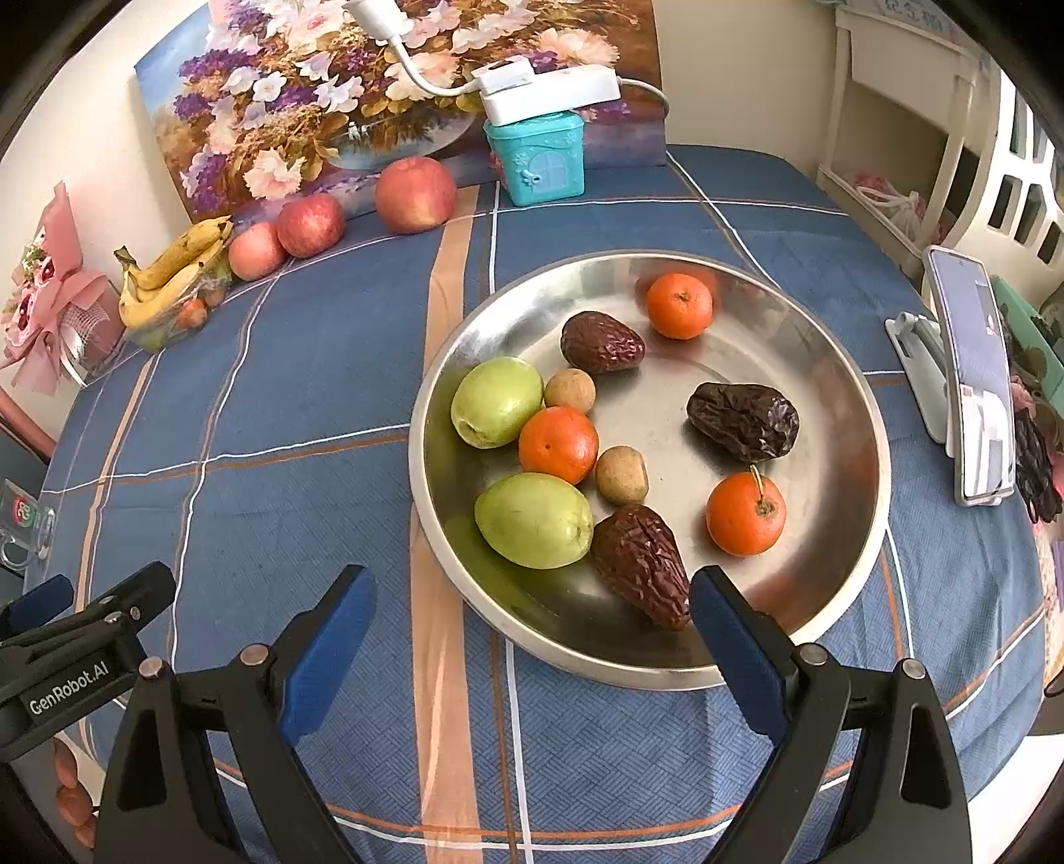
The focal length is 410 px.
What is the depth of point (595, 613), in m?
0.160
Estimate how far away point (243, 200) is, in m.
0.332
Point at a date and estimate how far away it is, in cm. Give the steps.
Location: (642, 565)
Edge pixels: (617, 595), (677, 546)
Size in pixels = √((677 - 617)² + (595 - 546)²) = 77 px
Real size ≈ 3.0 cm
Distance from the camera = focal length × real size / size in pixels = 410 × 3.0 / 77 = 16.0 cm
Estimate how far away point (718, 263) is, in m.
0.212
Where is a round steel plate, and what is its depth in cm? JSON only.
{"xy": [818, 585], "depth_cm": 13.4}
